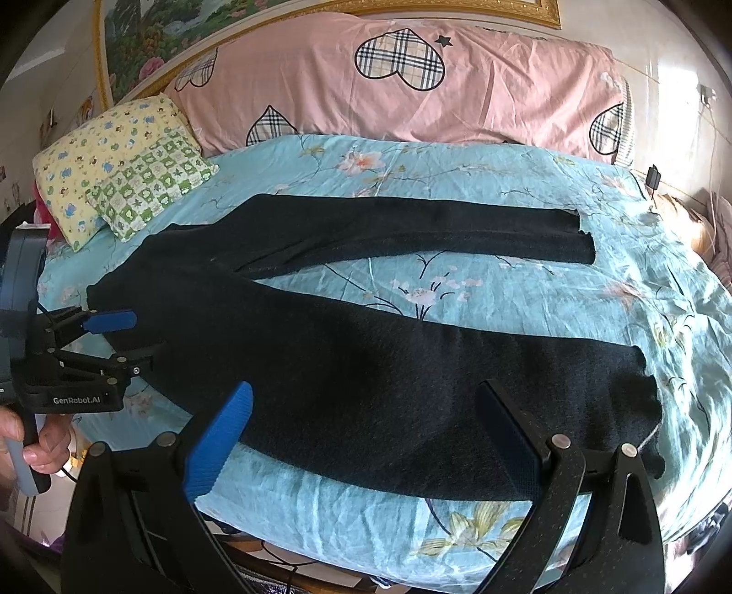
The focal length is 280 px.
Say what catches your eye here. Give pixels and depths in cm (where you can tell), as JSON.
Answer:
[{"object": "turquoise floral sheet", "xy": [480, 293], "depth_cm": 22.5}, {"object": "yellow printed pillow", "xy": [98, 151]}, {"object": "black pants", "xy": [366, 361], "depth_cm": 17.9}, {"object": "long pink bolster", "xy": [411, 87], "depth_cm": 51.1}, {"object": "green checked pillow", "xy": [151, 181], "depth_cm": 53.3}]

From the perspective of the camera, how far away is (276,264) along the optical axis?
31.4 cm

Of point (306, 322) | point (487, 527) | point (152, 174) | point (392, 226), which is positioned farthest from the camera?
point (152, 174)

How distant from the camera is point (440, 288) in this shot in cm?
23.7

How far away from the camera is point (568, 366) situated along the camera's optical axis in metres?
0.146

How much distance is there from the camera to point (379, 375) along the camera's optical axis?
169 mm

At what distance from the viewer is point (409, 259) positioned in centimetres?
27.7

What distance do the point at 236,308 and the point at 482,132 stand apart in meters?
0.623

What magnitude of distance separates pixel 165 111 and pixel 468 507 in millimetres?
1086

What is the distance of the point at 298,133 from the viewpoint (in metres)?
0.632

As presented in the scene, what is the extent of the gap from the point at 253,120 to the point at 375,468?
823 mm

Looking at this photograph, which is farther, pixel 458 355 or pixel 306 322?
pixel 306 322

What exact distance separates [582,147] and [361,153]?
562 mm

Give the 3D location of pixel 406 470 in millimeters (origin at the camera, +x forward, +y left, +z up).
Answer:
(128, -23, -89)

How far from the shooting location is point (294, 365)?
193mm

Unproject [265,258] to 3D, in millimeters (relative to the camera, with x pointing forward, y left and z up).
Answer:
(326, 118, 52)

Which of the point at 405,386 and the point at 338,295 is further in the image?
the point at 338,295

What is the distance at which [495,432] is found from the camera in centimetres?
8.5
